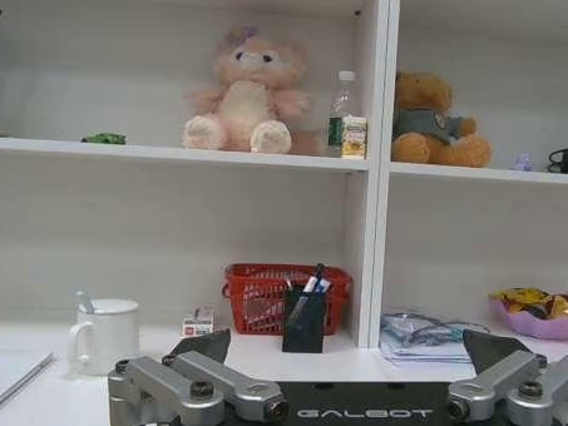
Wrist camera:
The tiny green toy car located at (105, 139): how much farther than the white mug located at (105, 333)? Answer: 0.185 meters
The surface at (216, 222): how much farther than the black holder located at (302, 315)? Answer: 0.254 meters
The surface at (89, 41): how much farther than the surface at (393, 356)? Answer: 0.246 meters
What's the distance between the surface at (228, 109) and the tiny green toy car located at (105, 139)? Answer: 0.231 meters
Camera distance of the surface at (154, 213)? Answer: 1.103 meters
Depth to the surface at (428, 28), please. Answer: 1.096 meters
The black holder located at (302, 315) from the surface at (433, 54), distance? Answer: 0.680 meters
